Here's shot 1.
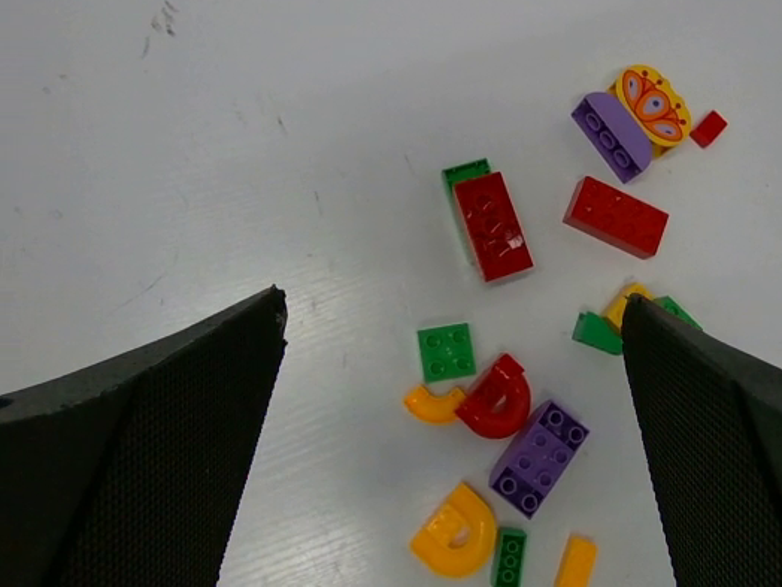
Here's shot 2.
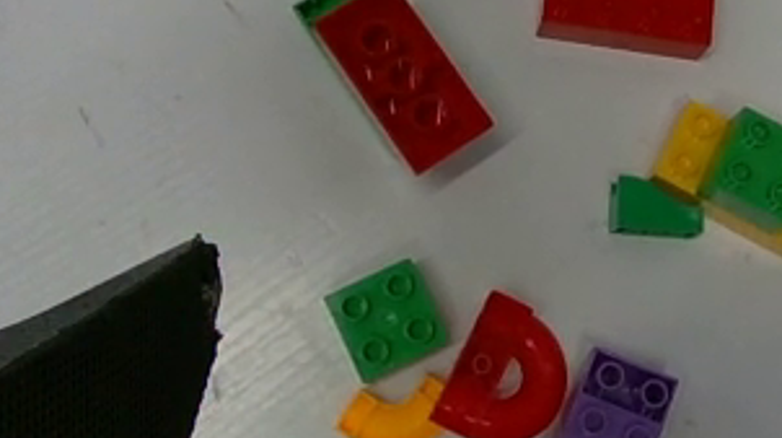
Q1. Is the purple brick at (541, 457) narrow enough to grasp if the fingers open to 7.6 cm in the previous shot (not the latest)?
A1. yes

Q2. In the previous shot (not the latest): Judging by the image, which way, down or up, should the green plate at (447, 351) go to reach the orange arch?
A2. down

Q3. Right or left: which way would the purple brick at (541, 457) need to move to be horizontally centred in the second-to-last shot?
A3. left

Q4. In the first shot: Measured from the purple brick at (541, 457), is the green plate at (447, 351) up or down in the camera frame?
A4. up

